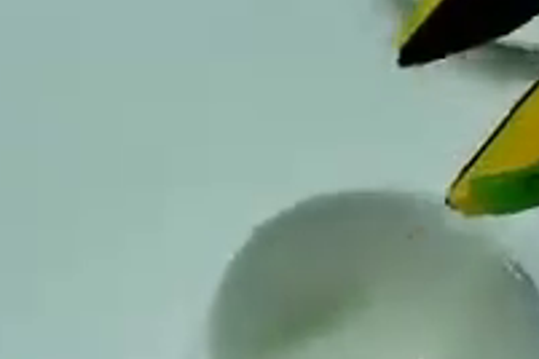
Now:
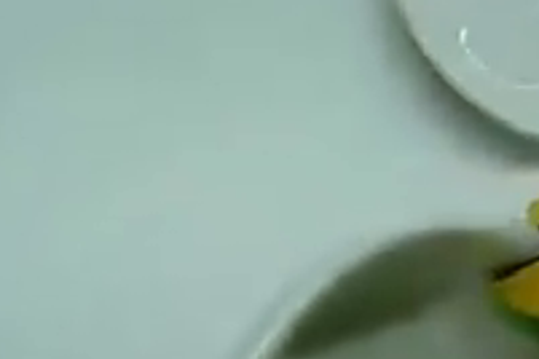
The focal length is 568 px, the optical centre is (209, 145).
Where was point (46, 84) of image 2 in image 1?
[156, 91]
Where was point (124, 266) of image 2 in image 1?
[267, 200]
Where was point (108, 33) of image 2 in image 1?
[193, 52]
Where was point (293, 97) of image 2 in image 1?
[350, 67]
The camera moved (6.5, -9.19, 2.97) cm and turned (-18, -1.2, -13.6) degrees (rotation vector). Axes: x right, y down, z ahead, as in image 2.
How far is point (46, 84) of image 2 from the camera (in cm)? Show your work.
In image 1: (156, 91)
Lens distortion: small
Without the rotation = (156, 91) rotated by (18, 1.2, 13.6) degrees = (202, -110)
Parallax in y = -110 - 84 = -194 px
Pixels from centre = -110 - 145 = -255 px
Depth = (focal length * move down - pixels from centre * move ahead) / parallax = (568 * (-9.19) - (-255) * 2.97) / (-194) = (-5219.92 - (-757.35)) / (-194) = -4462.57 / (-194) = 23.0 cm
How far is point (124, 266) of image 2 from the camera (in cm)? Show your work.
In image 1: (267, 200)
Lens distortion: small
Without the rotation = (267, 200) rotated by (18, 1.2, 13.6) degrees = (287, 35)
Parallax in y = 35 - 266 = -231 px
Pixels from centre = 35 - 145 = -110 px
Depth = (focal length * move down - pixels from centre * move ahead) / parallax = (568 * (-9.19) - (-110) * 2.97) / (-231) = (-5219.92 - (-326.7)) / (-231) = -4893.22 / (-231) = 21.2 cm
